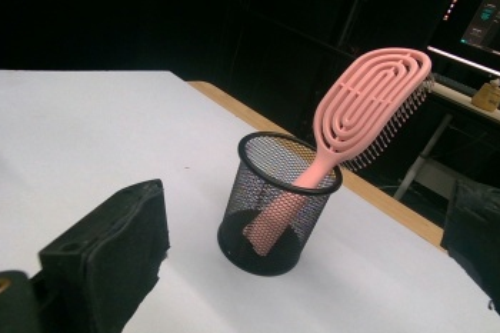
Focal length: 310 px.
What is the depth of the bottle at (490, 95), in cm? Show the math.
Actual span ≈ 7.8 cm
Endpoints: (482, 88), (499, 103)
Span in the image = √((499 - 482)² + (103 - 88)²) = 23 px
Distance from the camera = focal length × actual span / span in the image = 310 × 7.8 / 23 = 105.1 cm
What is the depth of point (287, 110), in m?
1.604
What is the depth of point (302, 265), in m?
0.299
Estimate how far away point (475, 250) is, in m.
0.075
